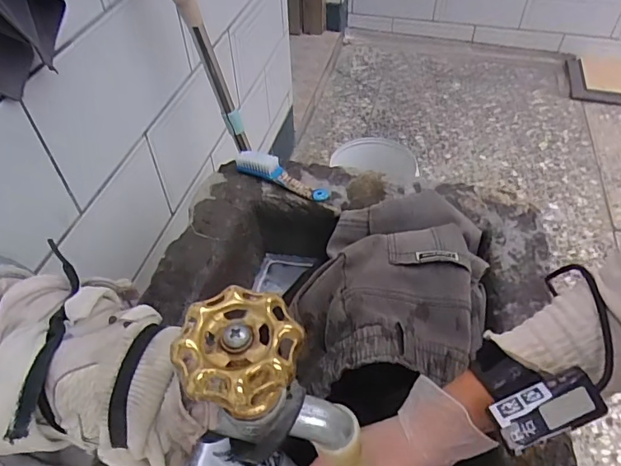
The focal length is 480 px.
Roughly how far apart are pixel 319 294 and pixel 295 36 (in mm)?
1752

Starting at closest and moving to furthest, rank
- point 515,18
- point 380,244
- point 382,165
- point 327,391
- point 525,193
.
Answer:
point 327,391
point 380,244
point 382,165
point 525,193
point 515,18

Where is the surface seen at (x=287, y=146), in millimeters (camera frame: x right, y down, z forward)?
(-85, -310, 1726)

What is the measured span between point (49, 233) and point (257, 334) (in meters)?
0.567

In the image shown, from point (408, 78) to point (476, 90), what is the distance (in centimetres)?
30.6

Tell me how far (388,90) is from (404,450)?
192.7 cm

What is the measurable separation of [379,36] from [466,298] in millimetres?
1974

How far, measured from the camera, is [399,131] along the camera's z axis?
1915mm

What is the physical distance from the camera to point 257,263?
750mm

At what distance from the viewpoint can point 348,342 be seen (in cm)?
49.6

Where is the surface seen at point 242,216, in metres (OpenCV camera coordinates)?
(-0.098, -0.024, 0.693)

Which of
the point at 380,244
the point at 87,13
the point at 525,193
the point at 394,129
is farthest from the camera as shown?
the point at 394,129

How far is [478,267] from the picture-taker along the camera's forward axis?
56.6cm

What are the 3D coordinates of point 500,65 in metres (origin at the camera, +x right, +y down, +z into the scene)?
(0.890, -0.786, 2.247)

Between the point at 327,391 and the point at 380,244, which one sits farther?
the point at 380,244

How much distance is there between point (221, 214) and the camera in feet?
2.228

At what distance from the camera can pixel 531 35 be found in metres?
2.194

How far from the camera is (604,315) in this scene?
0.330m

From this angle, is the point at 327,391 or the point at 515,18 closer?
the point at 327,391

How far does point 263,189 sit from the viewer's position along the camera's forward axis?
27.87 inches

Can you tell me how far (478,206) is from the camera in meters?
0.694

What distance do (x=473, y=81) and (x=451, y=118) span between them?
1.108ft

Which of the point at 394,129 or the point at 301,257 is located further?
the point at 394,129
